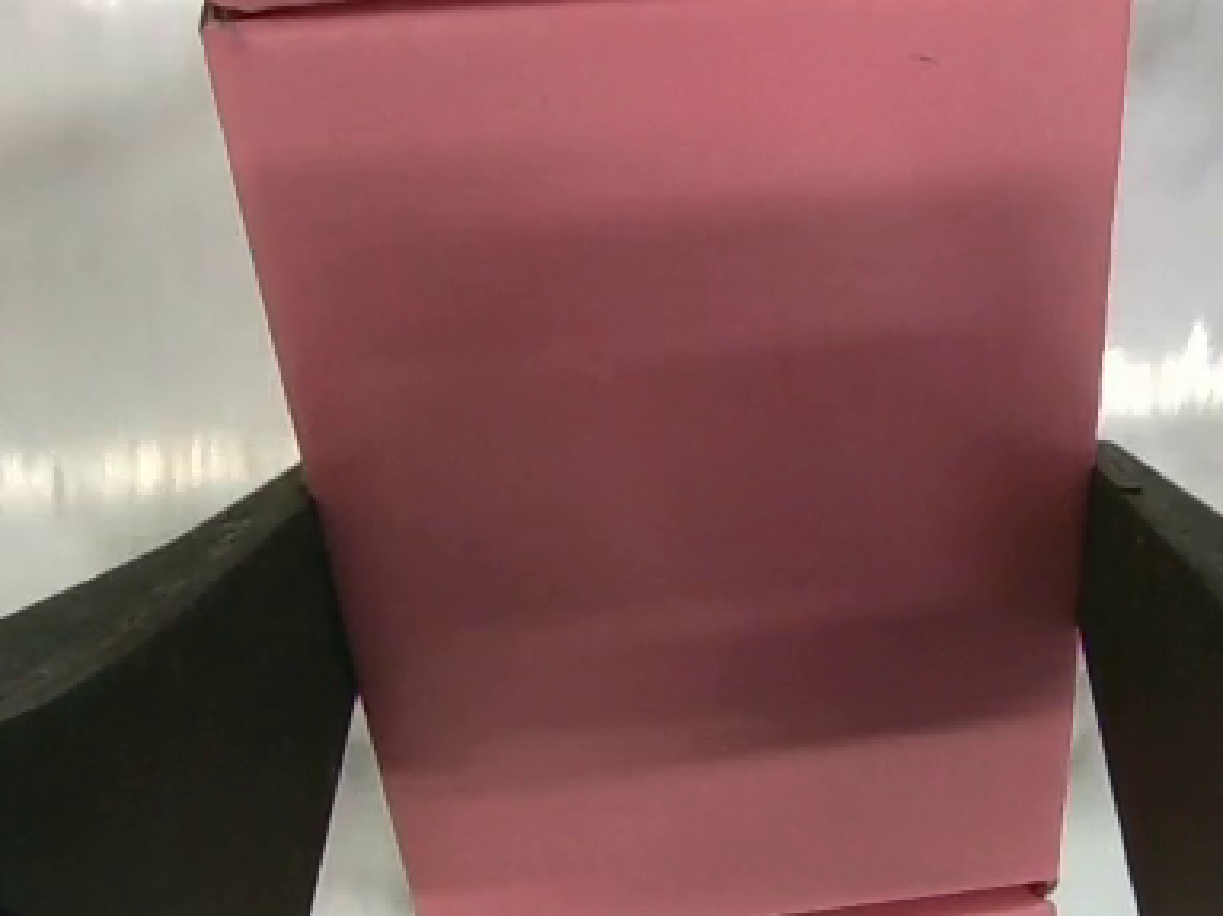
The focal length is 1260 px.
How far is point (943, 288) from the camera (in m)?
0.119
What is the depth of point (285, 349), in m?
0.116
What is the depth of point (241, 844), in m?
0.107
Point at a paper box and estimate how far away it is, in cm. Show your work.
Location: (672, 397)
Edges: (304, 455), (1096, 395)
Span in the image = sqrt((1096 - 304)^2 + (455 - 395)^2) = 794 px
Actual span ≈ 7.8 cm
Depth = focal length * actual span / span in the image = 1260 * 7.8 / 794 = 12.4 cm
